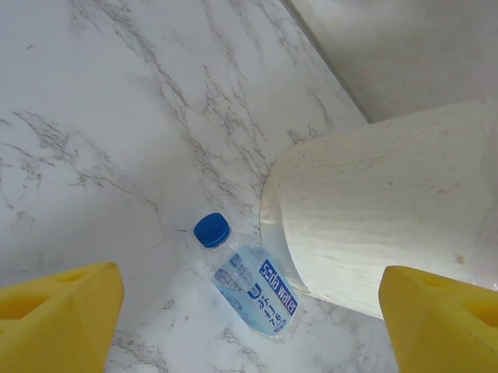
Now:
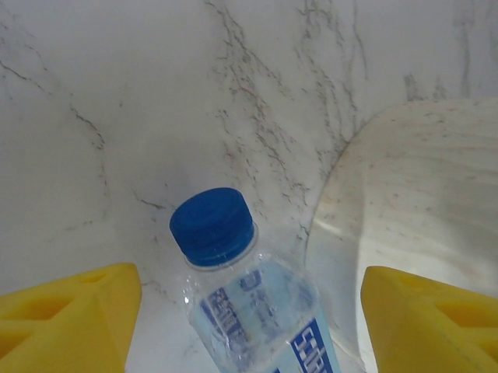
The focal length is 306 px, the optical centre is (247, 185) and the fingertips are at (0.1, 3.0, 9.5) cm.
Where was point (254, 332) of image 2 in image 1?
[241, 270]
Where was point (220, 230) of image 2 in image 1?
[215, 229]
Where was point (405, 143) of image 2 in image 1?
[290, 170]
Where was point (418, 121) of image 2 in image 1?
[295, 157]
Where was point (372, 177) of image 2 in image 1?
[280, 191]
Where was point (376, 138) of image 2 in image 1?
[278, 170]
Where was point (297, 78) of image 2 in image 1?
[230, 154]
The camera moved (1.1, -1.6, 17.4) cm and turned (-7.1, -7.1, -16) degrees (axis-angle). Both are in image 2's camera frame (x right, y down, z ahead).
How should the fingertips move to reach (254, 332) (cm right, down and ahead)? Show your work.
Same point in image 1: (241, 270)
Lens distortion: small
Without the rotation = (241, 270) rotated by (7.1, 7.1, 16) degrees = (261, 231)
Disparity in y = 231 − 332 = -101 px
Pixels from centre = 231 − 185 = 46 px
Depth = (focal length × move down − pixels from centre × move ahead) ÷ disparity = (306 × (-1.6) − 46 × 17.4) ÷ (-101) = (-489.6 − 800.4) ÷ (-101) = -1290 ÷ (-101) = 12.8 cm
Right of the camera = (x − centre x) × depth ÷ focal length = (254 − 247) × 12.8 ÷ 306 = 0.3 cm
Down from the camera = (y − centre y) × depth ÷ focal length = (332 − 185) × 12.8 ÷ 306 = 6.1 cm
Offset = (right, down, depth) − fingertips = (0.3, 6.1, 12.8) − (0.1, 3.0, 9.5) = (0.2, 3.1, 3.3) cm
Would the fingertips close on that exact spot? no
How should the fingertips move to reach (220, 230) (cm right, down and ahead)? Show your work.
Same point in image 1: (215, 229)
Lens distortion: small
Without the rotation = (215, 229) rotated by (7.1, 7.1, 16) degrees = (247, 186)
Disparity in y = 186 − 230 = -44 px
Pixels from centre = 186 − 185 = 1 px
Depth = (focal length × move down − pixels from centre × move ahead) ÷ disparity = (306 × (-1.6) − 1 × 17.4) ÷ (-44) = (-489.6 − 17.4) ÷ (-44) = -507 ÷ (-44) = 11.5 cm
Right of the camera = (x − centre x) × depth ÷ focal length = (220 − 247) × 11.5 ÷ 306 = -1.0 cm
Down from the camera = (y − centre y) × depth ÷ focal length = (230 − 185) × 11.5 ÷ 306 = 1.7 cm
Offset = (right, down, depth) − fingertips = (-1.0, 1.7, 11.5) − (0.1, 3.0, 9.5) = (-1.1, -1.3, 2.0) cm
Would the fingertips close on that exact spot? no
